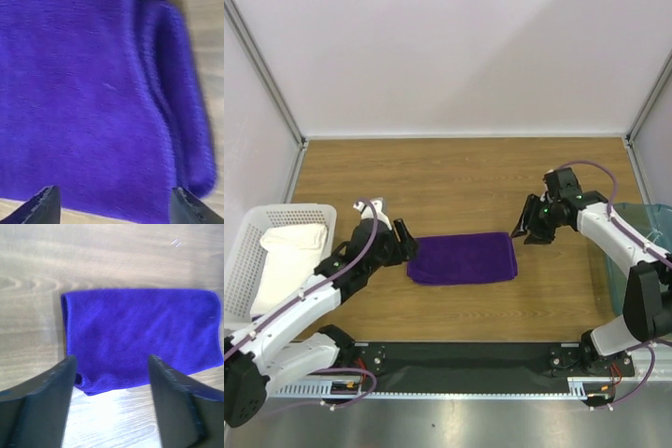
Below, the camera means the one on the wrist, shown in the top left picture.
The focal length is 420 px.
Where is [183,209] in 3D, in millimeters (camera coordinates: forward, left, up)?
(122, -21, -28)

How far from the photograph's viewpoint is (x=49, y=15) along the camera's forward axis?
226 mm

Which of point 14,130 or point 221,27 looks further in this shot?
point 14,130

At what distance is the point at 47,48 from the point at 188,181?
108 millimetres

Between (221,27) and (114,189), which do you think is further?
(114,189)

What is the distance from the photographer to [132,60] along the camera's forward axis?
0.210m

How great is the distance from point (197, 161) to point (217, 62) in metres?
0.055

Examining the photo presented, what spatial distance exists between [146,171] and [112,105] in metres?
0.044

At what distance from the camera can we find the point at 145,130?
0.234 m

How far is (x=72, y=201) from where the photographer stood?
11.46 inches

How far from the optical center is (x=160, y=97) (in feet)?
0.718

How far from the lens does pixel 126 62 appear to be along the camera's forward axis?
21.6 centimetres

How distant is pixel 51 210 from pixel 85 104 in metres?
0.121

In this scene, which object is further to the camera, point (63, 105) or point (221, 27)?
point (63, 105)

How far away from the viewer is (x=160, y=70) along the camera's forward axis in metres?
0.219

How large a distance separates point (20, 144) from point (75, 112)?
6.0 cm

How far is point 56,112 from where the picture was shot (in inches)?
10.34

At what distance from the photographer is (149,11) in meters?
0.201

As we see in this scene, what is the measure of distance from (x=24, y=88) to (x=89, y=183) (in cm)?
7.4

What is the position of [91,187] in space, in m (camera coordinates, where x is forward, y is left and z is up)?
(0.277, 0.013, -0.049)

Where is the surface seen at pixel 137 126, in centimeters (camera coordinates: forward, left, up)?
(23.5, -1.4, -0.8)
